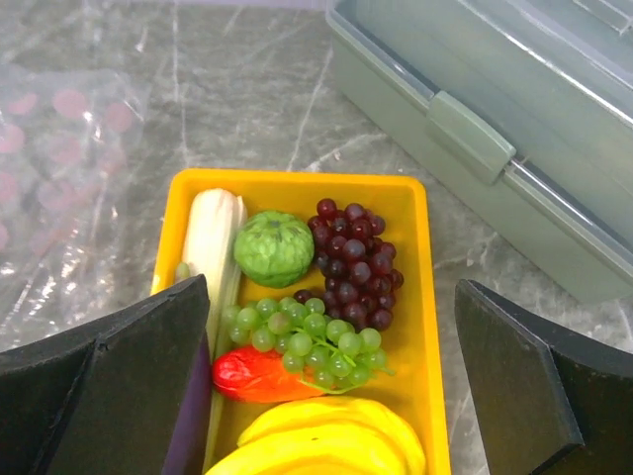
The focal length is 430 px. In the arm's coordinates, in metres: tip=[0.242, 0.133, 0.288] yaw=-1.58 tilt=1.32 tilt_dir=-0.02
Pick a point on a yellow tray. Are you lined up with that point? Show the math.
Yellow tray: at (288, 192)
Where the gripper would land if lowered straight down: (332, 377)
Gap right in the image ≈ -0.047 m
Gap up in the image ≈ 0.179 m
Image right, in the arm's axes = (cos(yaw), sin(yaw)) = (cos(-1.58), sin(-1.58)) = (-0.009, -1.000)
Image up, in the arm's axes = (-sin(yaw), cos(yaw)) = (1.000, -0.009)
Move = gap right × image right + gap up × image up = -0.047 × (-0.009, -1.000) + 0.179 × (1.000, -0.009) = (0.179, 0.045) m
Target = tip + move = (0.242, 0.133) + (0.179, 0.045) = (0.421, 0.178) m
Length of the move = √(0.179² + 0.045²) = 0.185 m
Lined up (within 0.02 m)? 0.185 ≥ 0.02, so no
